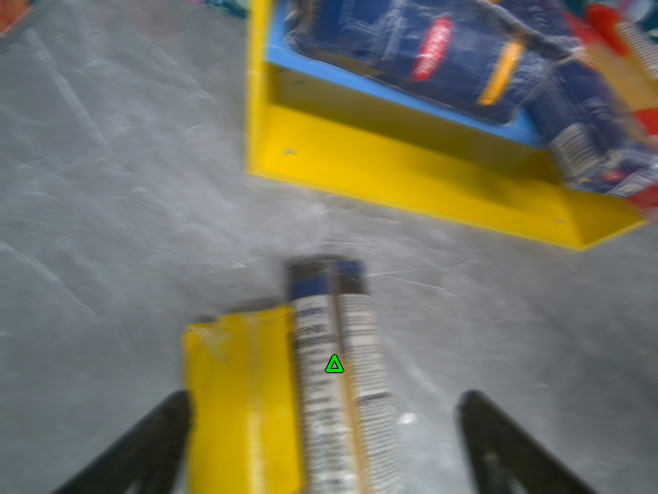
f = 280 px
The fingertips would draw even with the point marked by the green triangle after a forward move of 106 mm.
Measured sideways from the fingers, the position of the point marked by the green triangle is 7 mm right.
